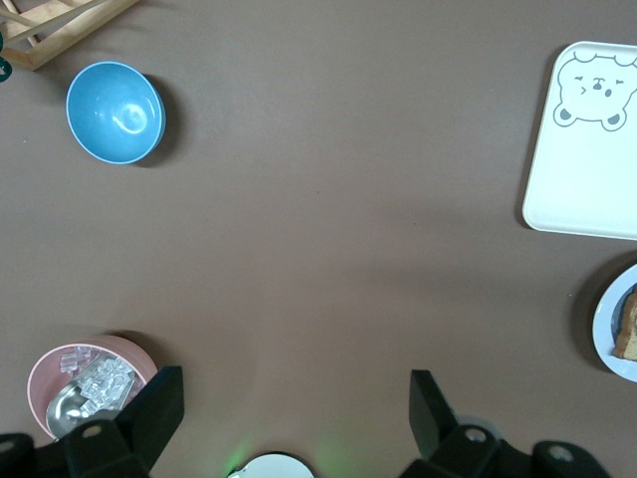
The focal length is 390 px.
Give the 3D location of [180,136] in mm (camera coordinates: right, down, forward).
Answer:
(-214, -162, 583)

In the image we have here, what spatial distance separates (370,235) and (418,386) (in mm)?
477

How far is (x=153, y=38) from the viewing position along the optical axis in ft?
1.814

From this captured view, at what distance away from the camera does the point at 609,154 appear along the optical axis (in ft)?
1.854

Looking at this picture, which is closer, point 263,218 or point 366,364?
point 263,218

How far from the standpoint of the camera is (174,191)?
1.976 ft

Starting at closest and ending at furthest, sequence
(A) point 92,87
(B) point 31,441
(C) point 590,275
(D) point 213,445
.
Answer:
1. (B) point 31,441
2. (A) point 92,87
3. (C) point 590,275
4. (D) point 213,445

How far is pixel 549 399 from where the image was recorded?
0.661m

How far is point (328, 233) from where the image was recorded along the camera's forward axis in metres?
0.609

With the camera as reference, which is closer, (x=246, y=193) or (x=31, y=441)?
(x=31, y=441)

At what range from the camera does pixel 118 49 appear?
55.8 cm

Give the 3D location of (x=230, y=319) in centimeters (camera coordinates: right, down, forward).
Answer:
(-15.3, 12.7, 64.7)

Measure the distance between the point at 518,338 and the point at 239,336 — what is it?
466 mm

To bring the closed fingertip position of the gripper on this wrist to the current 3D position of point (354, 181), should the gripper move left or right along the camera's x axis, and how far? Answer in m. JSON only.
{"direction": "right", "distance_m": 0.061}

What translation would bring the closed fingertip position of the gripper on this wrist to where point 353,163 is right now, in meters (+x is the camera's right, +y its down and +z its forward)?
(0.059, -0.183, 0.419)

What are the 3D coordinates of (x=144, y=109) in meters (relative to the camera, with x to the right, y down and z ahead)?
(-0.260, -0.198, 0.564)

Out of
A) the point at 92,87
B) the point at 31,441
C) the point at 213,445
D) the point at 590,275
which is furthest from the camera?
the point at 213,445

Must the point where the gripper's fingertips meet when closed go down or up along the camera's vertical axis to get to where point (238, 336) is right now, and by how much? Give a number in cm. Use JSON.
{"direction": "down", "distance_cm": 9.5}

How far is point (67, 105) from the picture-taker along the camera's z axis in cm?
52.8

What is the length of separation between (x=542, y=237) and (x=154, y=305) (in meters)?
0.638

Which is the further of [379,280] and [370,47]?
[379,280]

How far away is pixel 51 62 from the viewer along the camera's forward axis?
565 millimetres

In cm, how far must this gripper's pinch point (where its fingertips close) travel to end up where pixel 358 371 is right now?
52.6

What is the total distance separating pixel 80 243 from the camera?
2.056 feet

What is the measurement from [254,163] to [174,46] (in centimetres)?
20.1

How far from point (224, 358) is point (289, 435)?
7.37 inches

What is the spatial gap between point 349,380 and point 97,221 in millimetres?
495
